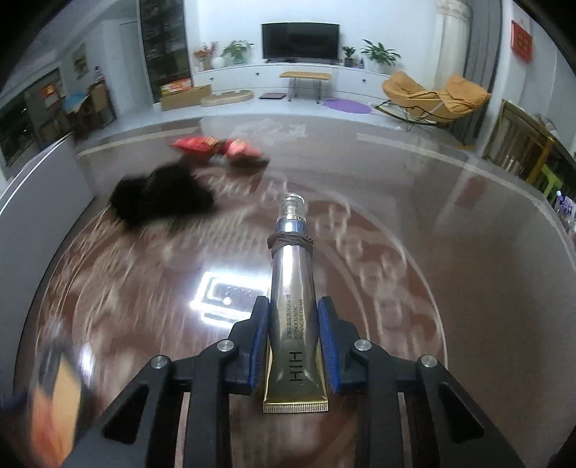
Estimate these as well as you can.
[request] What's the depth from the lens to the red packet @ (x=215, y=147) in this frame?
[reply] Around 20.9 centimetres.
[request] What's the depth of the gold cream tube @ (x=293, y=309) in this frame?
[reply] Around 11.2 centimetres.
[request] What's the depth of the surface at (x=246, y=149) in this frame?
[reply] Around 20.5 centimetres.
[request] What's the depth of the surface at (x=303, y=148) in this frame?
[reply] Around 24.6 centimetres.
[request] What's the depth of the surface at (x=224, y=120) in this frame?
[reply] Around 32.5 centimetres.
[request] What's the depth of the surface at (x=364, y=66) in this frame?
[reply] Around 172.7 centimetres.
